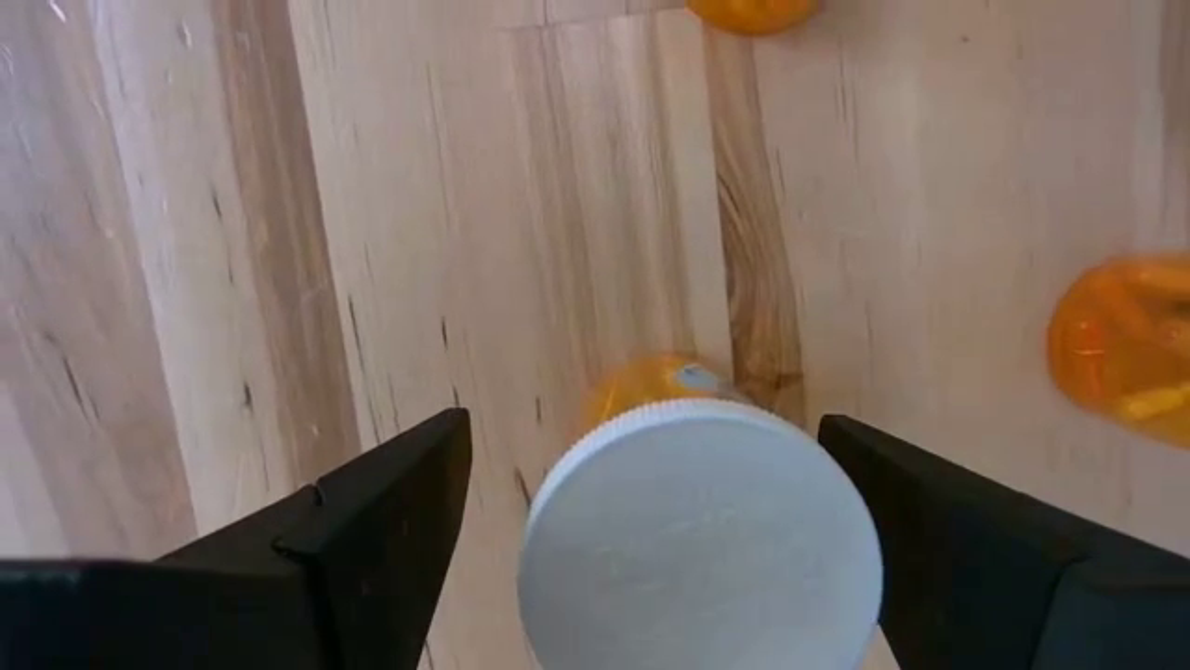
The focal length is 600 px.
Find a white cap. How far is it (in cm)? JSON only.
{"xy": [700, 557], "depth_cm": 7.3}
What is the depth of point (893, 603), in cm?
8.5
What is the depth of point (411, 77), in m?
0.13
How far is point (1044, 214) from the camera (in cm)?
12.8
